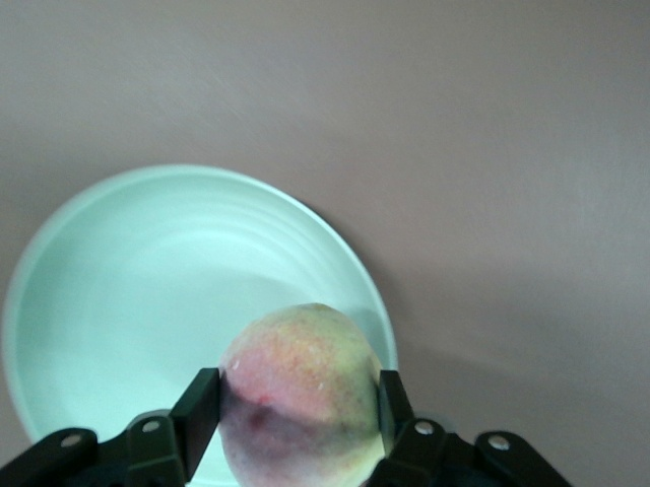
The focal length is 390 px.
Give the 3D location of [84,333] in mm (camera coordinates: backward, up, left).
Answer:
(-239, -54, 149)

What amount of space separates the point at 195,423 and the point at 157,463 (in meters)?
0.03

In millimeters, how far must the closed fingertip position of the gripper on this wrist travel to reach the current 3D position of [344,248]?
74

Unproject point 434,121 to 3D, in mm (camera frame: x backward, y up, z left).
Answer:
(-216, 68, -59)

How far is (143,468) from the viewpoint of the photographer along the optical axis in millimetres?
91

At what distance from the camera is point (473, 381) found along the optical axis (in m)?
0.23

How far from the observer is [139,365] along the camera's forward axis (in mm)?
243

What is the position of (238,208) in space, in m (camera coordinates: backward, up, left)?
(-0.220, 0.020, 0.050)

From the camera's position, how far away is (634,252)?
21.5 cm

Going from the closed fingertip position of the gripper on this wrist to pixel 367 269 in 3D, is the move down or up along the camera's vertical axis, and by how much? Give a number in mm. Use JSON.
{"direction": "up", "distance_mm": 46}

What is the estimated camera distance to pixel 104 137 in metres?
0.23

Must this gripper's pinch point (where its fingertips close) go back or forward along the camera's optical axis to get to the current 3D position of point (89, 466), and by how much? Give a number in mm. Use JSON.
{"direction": "back", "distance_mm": 62}

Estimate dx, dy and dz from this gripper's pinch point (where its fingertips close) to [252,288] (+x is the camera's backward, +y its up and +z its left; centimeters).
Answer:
(-6.8, 3.4, 3.3)

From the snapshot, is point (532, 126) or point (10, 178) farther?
point (10, 178)

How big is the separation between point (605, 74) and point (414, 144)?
4.12 inches

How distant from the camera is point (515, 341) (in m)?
0.23

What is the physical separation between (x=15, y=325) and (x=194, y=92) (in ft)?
0.56

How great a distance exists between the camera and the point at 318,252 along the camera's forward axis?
0.718ft

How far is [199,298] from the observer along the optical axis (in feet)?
0.77

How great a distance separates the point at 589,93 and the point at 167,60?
0.767 feet

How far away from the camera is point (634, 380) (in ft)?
0.73

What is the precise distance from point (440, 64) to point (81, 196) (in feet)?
0.74

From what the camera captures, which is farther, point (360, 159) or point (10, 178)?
point (10, 178)

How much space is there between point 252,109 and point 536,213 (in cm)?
17.0
